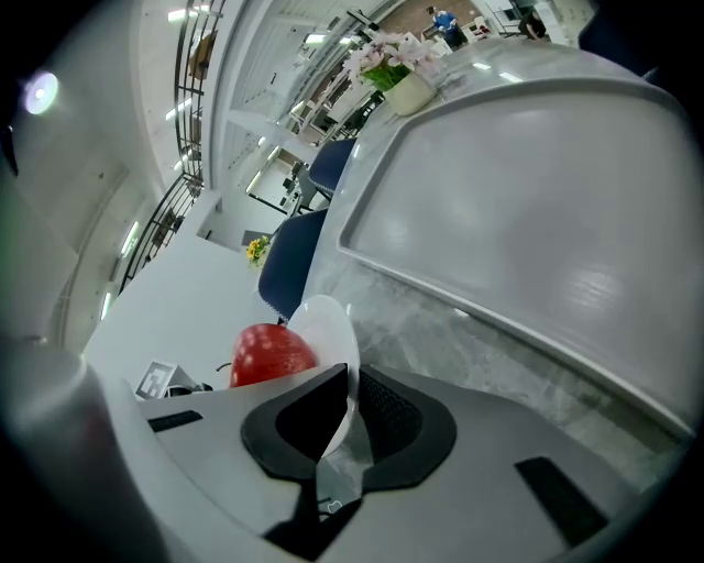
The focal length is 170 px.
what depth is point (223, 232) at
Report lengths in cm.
414.8 cm, roughly.
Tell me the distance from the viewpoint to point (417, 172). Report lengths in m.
Around 0.177 m.
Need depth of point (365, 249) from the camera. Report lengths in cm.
Point (365, 249) sits about 21.1 cm away.
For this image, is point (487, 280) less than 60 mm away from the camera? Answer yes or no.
No
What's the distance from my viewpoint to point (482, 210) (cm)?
That's 10.6 cm.
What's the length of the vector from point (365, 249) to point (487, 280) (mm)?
Roughly 145 mm.
